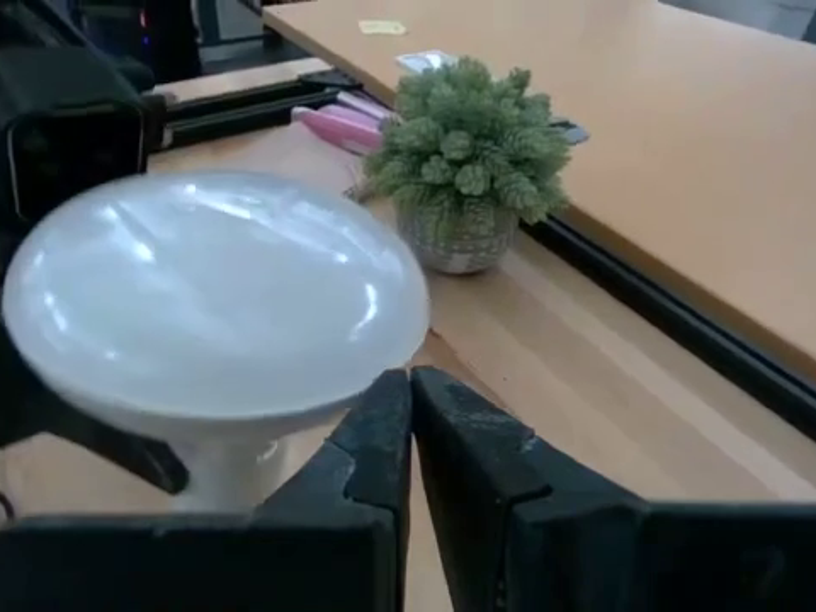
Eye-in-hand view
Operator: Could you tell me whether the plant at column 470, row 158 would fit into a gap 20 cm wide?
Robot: yep
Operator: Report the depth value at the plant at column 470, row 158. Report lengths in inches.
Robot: about 14.4 in
